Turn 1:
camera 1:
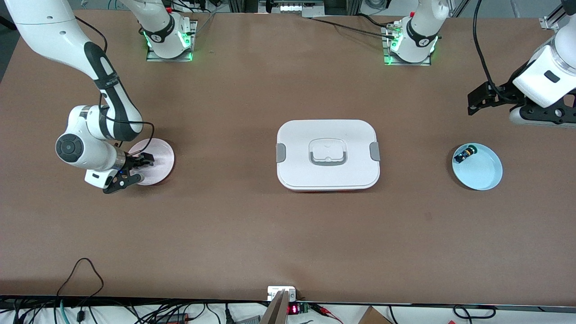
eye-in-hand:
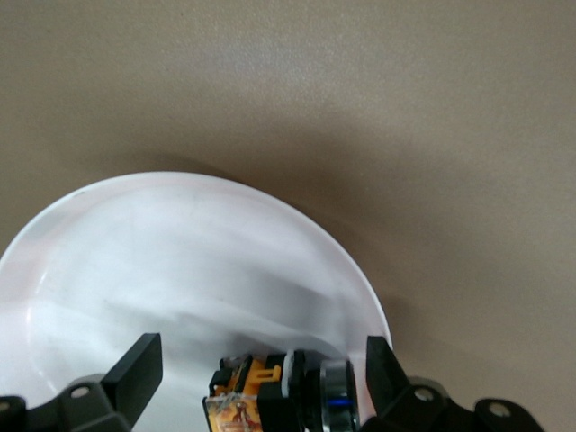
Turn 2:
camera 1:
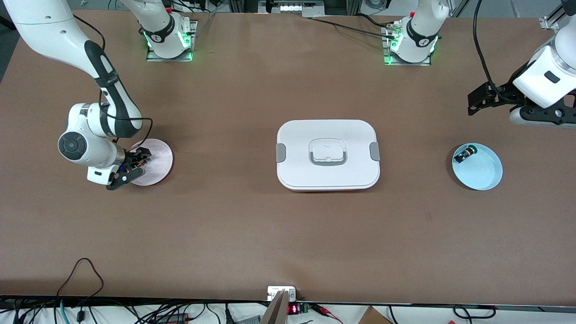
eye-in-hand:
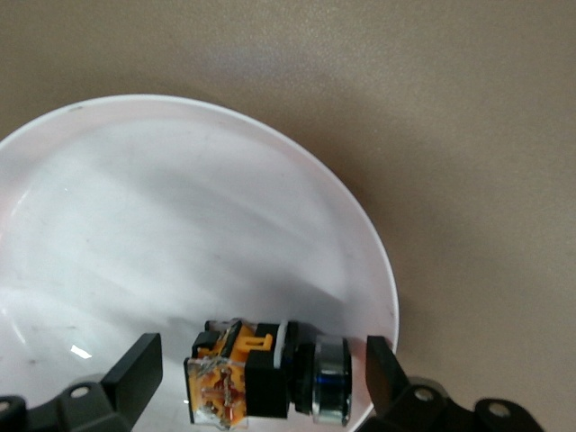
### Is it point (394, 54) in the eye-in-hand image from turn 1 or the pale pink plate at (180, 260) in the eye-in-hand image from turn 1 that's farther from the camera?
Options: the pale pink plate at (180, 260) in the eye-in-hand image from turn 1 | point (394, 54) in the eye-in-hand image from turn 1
the pale pink plate at (180, 260) in the eye-in-hand image from turn 1

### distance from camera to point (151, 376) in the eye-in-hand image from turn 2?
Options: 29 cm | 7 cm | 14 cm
14 cm

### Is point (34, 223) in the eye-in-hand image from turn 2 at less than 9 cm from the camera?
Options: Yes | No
No

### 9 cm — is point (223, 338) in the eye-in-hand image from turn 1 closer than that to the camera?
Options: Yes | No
No

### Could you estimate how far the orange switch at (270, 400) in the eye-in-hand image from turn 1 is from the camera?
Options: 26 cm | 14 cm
14 cm

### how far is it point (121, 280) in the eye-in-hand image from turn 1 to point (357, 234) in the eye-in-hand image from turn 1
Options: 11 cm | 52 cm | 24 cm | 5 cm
11 cm

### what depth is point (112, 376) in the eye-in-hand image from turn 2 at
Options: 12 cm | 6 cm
12 cm

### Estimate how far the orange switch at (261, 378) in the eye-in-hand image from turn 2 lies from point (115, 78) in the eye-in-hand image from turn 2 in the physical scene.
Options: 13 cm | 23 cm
13 cm

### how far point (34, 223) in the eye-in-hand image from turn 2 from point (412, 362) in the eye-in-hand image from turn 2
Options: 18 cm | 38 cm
18 cm

